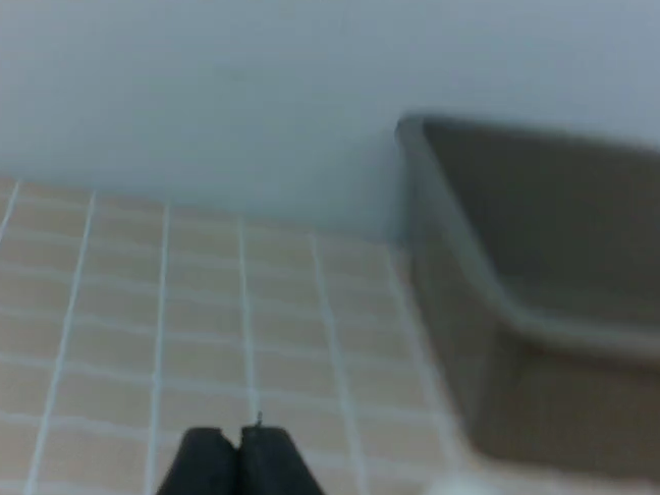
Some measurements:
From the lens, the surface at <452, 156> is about 57 centimeters away.
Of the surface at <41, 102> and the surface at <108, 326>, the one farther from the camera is the surface at <41, 102>.
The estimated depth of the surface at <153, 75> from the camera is 56 centimeters.
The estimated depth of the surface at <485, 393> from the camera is 43 centimeters.
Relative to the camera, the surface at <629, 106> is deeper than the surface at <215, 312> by 11 centimeters.
